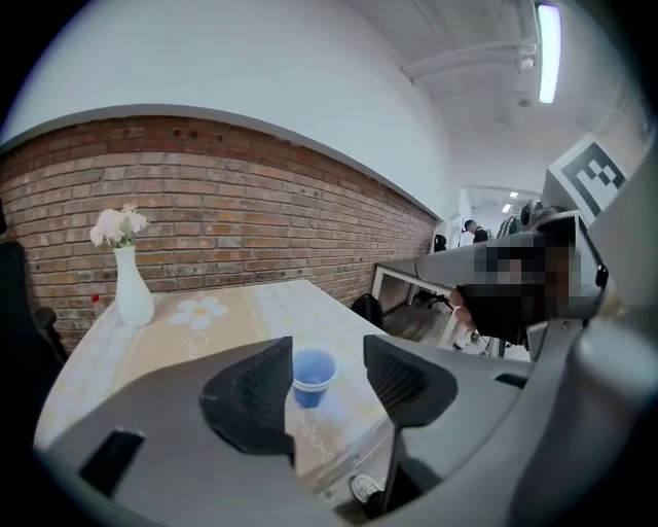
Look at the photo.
<question>Is the container located at <313, 377> nearer the camera than point <415, 247> is? Write 1 for yes and 0 for no.</question>
<answer>1</answer>
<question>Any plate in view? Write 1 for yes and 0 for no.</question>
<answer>0</answer>
<question>Check whether the distance from the camera to point <442, 226> is below 200 in. Write 1 for yes and 0 for no.</question>
<answer>1</answer>
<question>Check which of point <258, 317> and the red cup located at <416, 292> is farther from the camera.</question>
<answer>Not visible.</answer>
